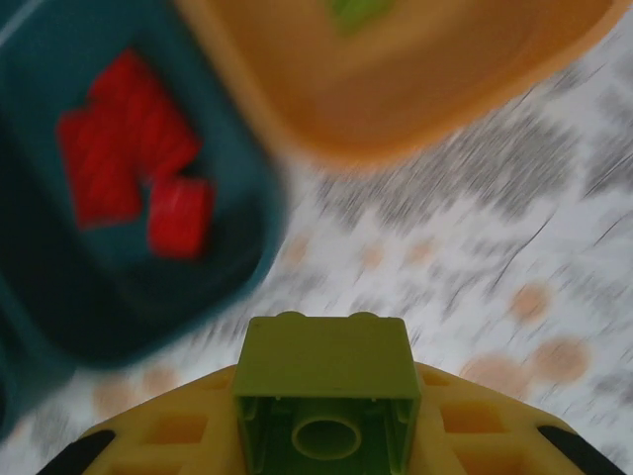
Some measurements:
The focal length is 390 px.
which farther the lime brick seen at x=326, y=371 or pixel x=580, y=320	Pixel x=580, y=320
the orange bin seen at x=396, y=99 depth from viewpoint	21 centimeters
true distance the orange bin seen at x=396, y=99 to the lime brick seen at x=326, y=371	19 centimeters
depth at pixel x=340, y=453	7 centimeters
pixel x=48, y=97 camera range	26 centimeters
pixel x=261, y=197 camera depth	24 centimeters
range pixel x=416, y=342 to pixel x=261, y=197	13 centimeters
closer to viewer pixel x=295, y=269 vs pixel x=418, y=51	Pixel x=418, y=51
